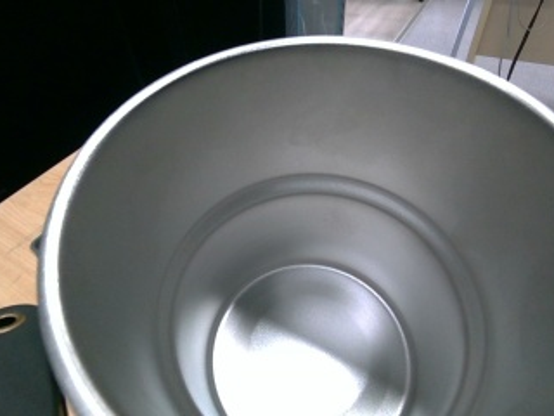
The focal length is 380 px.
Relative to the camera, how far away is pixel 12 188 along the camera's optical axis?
3.326 feet

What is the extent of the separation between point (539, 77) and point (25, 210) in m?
2.142

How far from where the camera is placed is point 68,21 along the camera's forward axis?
995mm

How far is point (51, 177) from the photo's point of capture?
0.413 metres

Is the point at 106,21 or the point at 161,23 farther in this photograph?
the point at 161,23

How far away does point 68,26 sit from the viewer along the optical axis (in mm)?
1000

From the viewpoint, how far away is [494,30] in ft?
3.893

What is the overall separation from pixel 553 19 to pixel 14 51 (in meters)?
1.451

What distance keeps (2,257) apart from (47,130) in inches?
33.62

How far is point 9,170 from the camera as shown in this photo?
0.992m

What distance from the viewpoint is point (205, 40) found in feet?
4.578

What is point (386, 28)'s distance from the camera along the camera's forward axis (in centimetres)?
211.3

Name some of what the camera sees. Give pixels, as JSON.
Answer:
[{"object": "empty cup", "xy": [315, 260]}]

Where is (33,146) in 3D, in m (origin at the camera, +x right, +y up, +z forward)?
(-0.670, 0.169, 1.026)

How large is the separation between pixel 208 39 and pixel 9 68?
686 millimetres

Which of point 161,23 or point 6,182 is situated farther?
point 161,23

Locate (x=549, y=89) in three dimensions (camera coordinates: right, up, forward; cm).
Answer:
(123.4, 53.7, 169.8)

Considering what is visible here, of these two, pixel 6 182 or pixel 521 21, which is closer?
pixel 6 182
